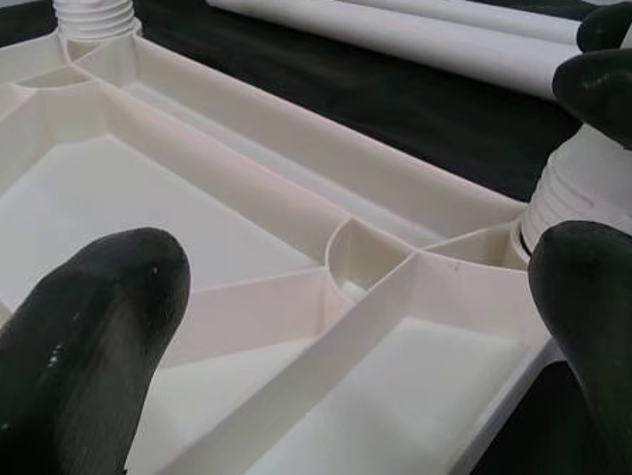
point column 125, row 60 to point column 291, row 331 depth separation - 0.166 meters
point column 536, row 298 camera range - 0.104 meters
distance from point column 405, row 286 to point column 125, row 60 - 0.263 meters
depth to point column 351, row 260 - 0.224 meters
closer: point column 321, row 362 or point column 160, row 120 - point column 321, row 362
estimated depth of point column 405, row 286 - 0.197 meters
measured distance point column 321, row 362 to point column 351, row 260 - 0.057 meters
point column 291, row 331 ↔ point column 160, row 120 distance - 0.137 meters
